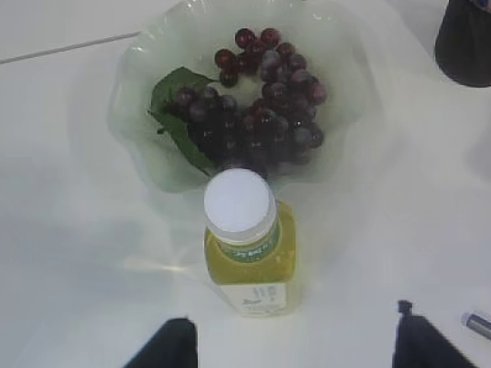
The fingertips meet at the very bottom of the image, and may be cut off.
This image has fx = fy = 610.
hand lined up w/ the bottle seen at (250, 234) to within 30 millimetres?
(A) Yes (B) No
(B)
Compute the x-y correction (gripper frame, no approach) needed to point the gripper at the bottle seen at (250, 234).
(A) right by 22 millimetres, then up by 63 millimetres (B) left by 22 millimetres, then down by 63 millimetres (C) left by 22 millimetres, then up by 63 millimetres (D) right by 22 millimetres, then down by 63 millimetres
(B)
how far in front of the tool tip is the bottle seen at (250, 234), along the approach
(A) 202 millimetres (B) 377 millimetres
(A)
